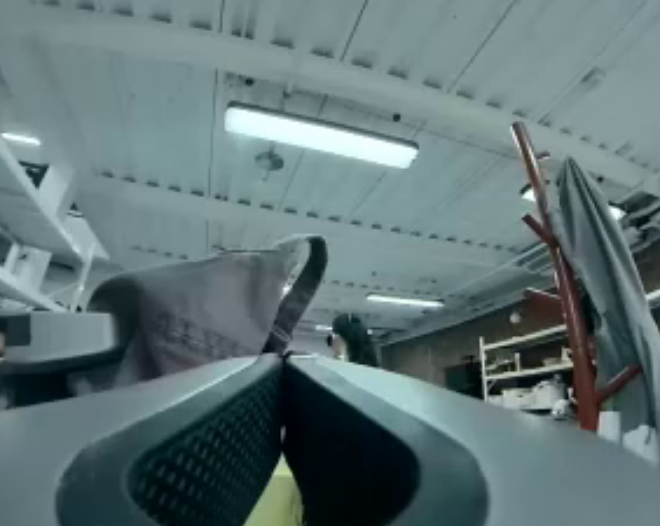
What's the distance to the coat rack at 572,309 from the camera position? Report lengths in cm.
Roughly 59.3 cm
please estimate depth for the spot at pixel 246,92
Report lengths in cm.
Roughly 203.0 cm
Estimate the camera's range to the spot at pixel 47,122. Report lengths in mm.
Roughly 1999 mm
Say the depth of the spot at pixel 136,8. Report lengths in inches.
Roughly 55.7 in
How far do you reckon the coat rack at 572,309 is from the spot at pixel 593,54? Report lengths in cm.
Roughly 201.5 cm
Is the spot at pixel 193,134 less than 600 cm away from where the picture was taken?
Yes
